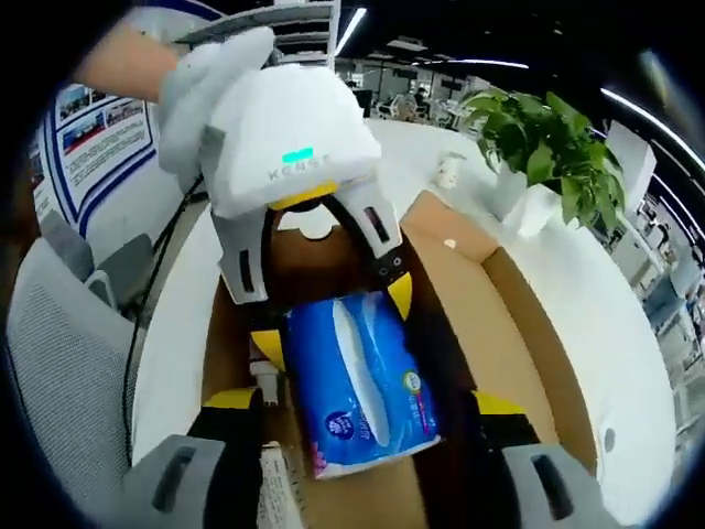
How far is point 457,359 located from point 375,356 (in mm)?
53

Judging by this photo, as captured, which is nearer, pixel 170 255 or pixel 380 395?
pixel 380 395

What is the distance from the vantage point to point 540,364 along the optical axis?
0.608ft

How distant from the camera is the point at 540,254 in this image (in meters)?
0.369

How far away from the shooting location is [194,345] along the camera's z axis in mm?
194

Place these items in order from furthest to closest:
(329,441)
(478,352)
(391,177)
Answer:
1. (391,177)
2. (478,352)
3. (329,441)

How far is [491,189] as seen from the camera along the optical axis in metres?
0.551

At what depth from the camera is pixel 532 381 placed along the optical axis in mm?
170

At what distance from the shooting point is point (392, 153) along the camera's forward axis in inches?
24.82

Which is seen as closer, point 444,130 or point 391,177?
point 391,177

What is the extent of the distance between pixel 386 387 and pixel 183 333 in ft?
0.741

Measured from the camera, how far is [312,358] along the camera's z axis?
14.9cm

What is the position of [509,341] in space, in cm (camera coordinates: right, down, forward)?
(13.9, 5.4, 18.6)

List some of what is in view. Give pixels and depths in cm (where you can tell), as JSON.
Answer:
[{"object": "white table", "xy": [617, 386]}, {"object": "tissue pack", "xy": [359, 386], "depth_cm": 13.6}, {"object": "grey mesh chair", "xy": [55, 363]}, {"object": "potted plant", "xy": [535, 138], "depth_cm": 24.8}]

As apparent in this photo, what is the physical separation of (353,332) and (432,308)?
0.058m

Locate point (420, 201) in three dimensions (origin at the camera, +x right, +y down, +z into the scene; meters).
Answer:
(0.053, -0.077, 0.200)

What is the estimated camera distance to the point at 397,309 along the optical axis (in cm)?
18.2

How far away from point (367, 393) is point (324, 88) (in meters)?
0.153
